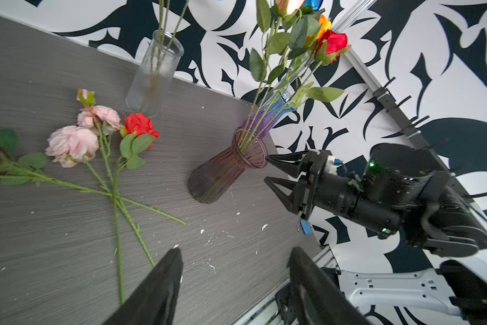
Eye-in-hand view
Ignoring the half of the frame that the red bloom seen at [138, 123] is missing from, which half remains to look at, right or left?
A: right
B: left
B
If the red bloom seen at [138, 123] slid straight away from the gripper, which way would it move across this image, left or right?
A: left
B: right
A
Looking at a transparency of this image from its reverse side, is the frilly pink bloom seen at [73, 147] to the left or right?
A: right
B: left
A
